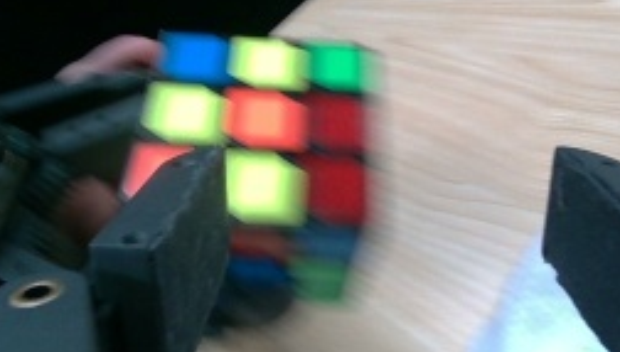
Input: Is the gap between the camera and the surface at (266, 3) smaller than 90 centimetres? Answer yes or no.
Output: No
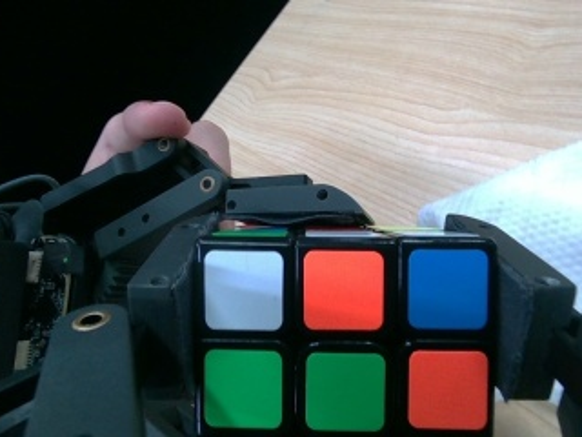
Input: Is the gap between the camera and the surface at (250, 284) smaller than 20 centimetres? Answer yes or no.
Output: Yes
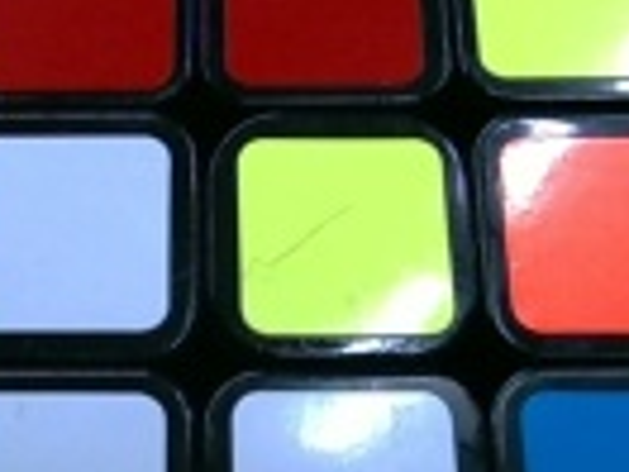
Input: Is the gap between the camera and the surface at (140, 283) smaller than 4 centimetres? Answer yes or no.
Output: No
